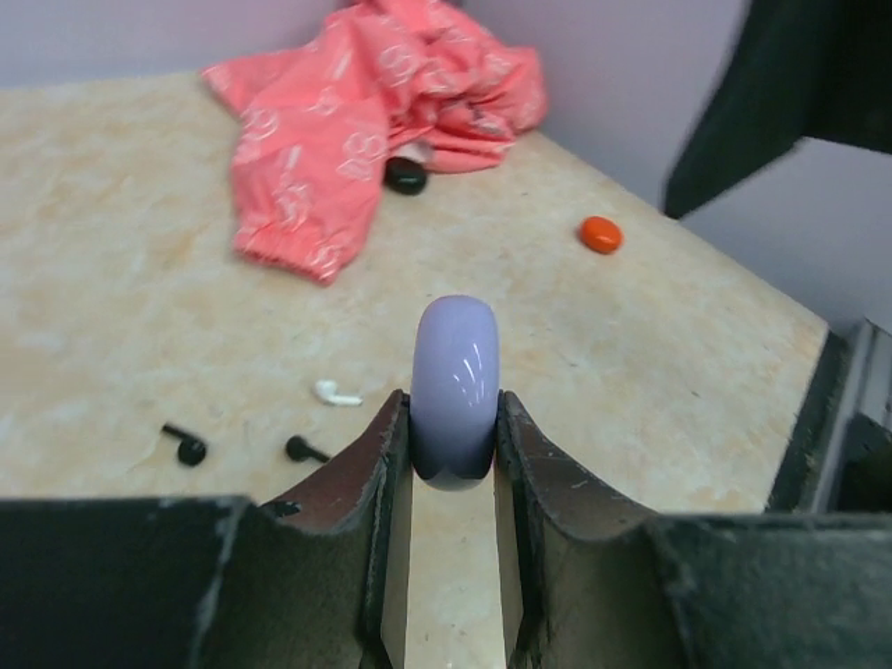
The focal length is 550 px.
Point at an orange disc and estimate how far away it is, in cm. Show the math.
Location: (600, 233)
Edges: (586, 219), (615, 249)
Size in the image = √((615 - 586)² + (249 - 219)²) = 42 px
Real size ≈ 4.6 cm
Distance = focal length × real size / size in the image = 550 × 4.6 / 42 = 60.2 cm
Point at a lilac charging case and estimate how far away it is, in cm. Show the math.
Location: (453, 396)
Edges: (447, 489), (461, 296)
Size in the image = √((461 - 447)² + (489 - 296)²) = 194 px
Real size ≈ 4.5 cm
Distance = focal length × real size / size in the image = 550 × 4.5 / 194 = 12.8 cm
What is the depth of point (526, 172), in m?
0.67
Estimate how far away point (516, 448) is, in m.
0.10
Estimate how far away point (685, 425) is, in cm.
44.5
